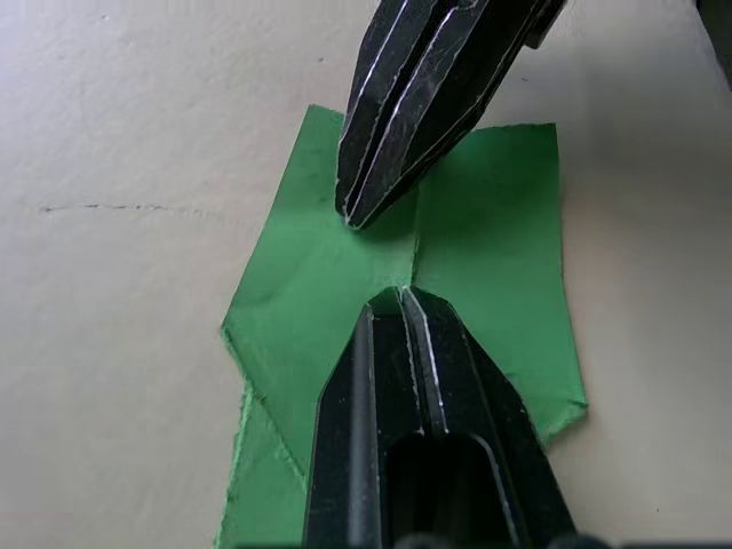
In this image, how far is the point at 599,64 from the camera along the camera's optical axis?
0.162m

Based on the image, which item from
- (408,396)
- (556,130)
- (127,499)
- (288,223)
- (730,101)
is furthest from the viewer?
(730,101)

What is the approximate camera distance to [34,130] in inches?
5.04

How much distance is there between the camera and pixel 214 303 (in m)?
0.104

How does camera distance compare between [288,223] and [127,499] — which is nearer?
[127,499]

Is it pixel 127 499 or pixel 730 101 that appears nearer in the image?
pixel 127 499

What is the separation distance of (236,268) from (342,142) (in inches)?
1.56

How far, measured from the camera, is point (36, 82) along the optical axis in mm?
138

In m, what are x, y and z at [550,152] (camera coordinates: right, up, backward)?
(0.054, 0.035, -0.132)

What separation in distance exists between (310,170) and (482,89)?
0.051 meters

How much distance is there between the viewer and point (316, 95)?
0.462ft

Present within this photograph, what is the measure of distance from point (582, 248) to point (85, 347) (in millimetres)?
124

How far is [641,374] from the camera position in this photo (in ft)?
0.345

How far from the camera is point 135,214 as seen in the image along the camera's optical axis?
0.115m

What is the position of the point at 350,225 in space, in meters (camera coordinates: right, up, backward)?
(-0.004, 0.012, -0.114)

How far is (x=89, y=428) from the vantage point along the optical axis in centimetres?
8.9

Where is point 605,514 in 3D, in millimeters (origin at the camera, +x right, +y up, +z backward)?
(49, -49, -91)

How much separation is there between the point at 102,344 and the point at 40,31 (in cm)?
12.2

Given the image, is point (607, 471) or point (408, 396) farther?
point (607, 471)

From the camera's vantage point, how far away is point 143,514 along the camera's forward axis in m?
0.083

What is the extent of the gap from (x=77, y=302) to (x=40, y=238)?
2.2 centimetres

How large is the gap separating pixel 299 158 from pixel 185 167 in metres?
0.031

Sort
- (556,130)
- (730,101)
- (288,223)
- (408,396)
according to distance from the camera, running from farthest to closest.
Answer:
(730,101), (556,130), (288,223), (408,396)
